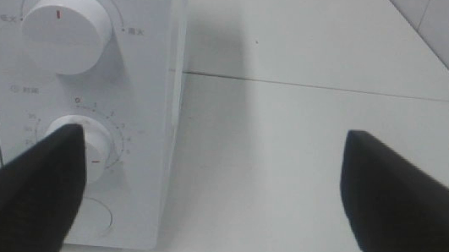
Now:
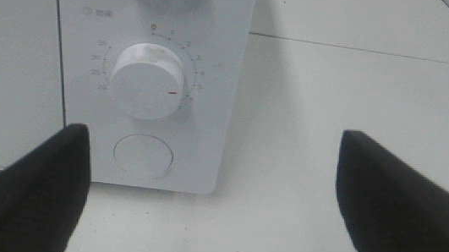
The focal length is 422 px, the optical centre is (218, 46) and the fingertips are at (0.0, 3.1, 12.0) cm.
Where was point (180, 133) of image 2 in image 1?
[116, 193]
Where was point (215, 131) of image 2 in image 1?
[148, 191]
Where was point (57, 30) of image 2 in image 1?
out of view
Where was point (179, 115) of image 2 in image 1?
[112, 178]
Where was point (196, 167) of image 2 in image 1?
[136, 224]
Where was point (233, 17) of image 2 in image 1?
[150, 87]
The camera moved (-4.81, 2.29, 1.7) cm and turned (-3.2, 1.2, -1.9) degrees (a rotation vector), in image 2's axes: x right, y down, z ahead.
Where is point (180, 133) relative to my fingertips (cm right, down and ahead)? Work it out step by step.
In image 1: (116, 193)
Lens distortion: small
Corrected for the turn = (116, 193) rotated by (3.2, -1.2, 1.9) degrees = (104, 164)
Parallax in x = 104 − 180 = -76 px
Pixels from centre = 104 − 218 = -114 px
Depth = (focal length × move right − pixels from centre × move ahead) ÷ parallax = (422 × (-4.81) − (-114) × 1.7) ÷ (-76) = (-2029.82 − (-193.8)) ÷ (-76) = -1836.02 ÷ (-76) = 24.2 cm
Right of the camera = (x − centre x) × depth ÷ focal length = (180 − 218) × 24.2 ÷ 422 = -2.2 cm
Down from the camera = (y − centre y) × depth ÷ focal length = (133 − 46) × 24.2 ÷ 422 = 5.0 cm
From the fingertips = (right, down, depth) − fingertips = (-2.2, 5.0, 24.2) − (0.0, 3.1, 12.0) = (-2.2, 1.9, 12.2) cm
Is that point where the fingertips would close? no
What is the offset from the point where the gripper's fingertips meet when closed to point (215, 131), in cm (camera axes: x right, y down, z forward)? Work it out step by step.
In image 1: (148, 191)
Lens distortion: small
Corrected for the turn = (148, 191) rotated by (3.2, -1.2, 1.9) degrees = (136, 163)
Parallax in x = 136 − 215 = -79 px
Pixels from centre = 136 − 218 = -82 px
Depth = (focal length × move right − pixels from centre × move ahead) ÷ parallax = (422 × (-4.81) − (-82) × 1.7) ÷ (-79) = (-2029.82 − (-139.4)) ÷ (-79) = -1890.42 ÷ (-79) = 23.9 cm
Right of the camera = (x − centre x) × depth ÷ focal length = (215 − 218) × 23.9 ÷ 422 = -0.2 cm
Down from the camera = (y − centre y) × depth ÷ focal length = (131 − 46) × 23.9 ÷ 422 = 4.8 cm
From the fingertips = (right, down, depth) − fingertips = (-0.2, 4.8, 23.9) − (0.0, 3.1, 12.0) = (-0.2, 1.7, 11.9) cm
Is that point where the fingertips would close? no
